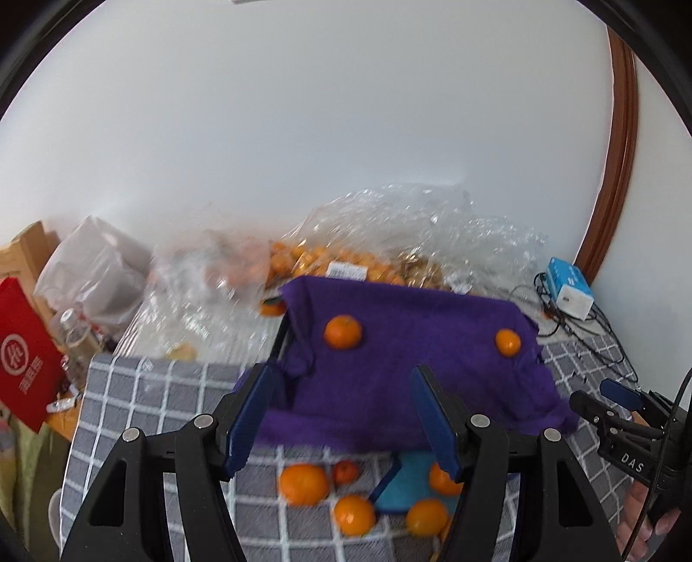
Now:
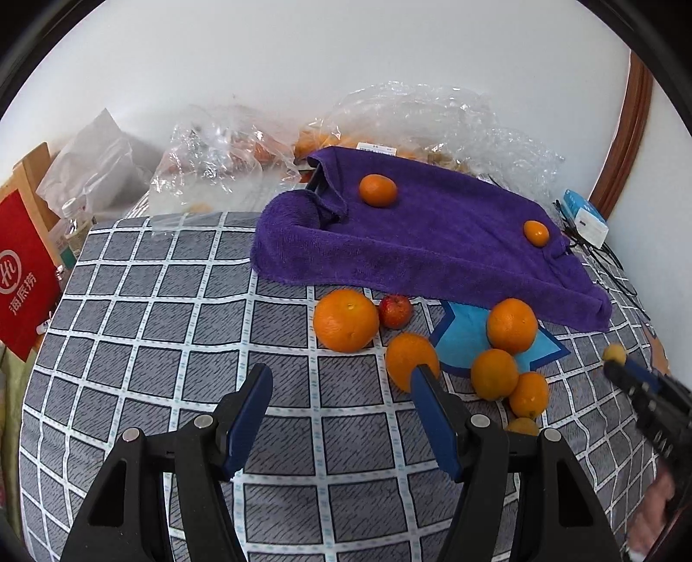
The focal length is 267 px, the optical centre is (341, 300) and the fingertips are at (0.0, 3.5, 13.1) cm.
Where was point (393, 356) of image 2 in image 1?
[337, 513]
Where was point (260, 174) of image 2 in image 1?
[236, 303]
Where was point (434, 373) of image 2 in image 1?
[368, 525]
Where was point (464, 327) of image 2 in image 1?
[409, 474]
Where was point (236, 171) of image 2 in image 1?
[214, 301]
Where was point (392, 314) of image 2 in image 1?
[341, 477]
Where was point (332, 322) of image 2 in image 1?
[291, 491]
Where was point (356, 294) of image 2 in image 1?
[312, 467]
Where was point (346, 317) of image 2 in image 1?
[301, 488]
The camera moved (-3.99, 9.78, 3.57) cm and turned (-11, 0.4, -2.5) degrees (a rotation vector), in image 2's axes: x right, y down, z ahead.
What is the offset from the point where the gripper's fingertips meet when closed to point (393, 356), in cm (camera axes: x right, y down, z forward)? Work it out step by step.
In image 1: (337, 513)
Lens distortion: too large to triangulate
Depth by eye ≈ 14.7 cm
Right of the camera ≈ 3.0 cm
Down from the camera ≈ 3.2 cm
From the fingertips = (right, down, depth) - fingertips = (3.0, 3.2, 14.7) - (0.0, 3.5, 13.1) = (3.0, -0.3, 1.6) cm
Would closing now pinch that exact spot? no
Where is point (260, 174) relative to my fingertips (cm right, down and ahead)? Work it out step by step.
In image 1: (236, 303)
Lens distortion: too large to triangulate
Depth by eye ≈ 25.8 cm
Right of the camera ≈ -8.9 cm
Down from the camera ≈ -13.7 cm
From the fingertips = (right, down, depth) - fingertips = (-8.9, -13.7, 25.8) - (0.0, 3.5, 13.1) = (-8.9, -17.2, 12.7) cm
Would closing now pinch that exact spot? no
